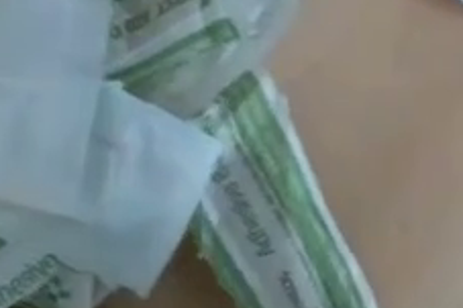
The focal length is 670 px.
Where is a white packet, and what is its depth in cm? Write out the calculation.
Position in the image: (274, 247)
Opposite edges: (219, 280), (336, 227)
Size in pixels = sqrt((336 - 219)**2 + (280 - 227)**2) = 128 px
Actual size ~ 2.0 cm
Distance from the camera = focal length * actual size / size in pixels = 670 * 2.0 / 128 = 10.5 cm
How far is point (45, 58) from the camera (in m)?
0.079
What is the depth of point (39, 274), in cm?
8.5
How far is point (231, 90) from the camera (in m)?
0.093
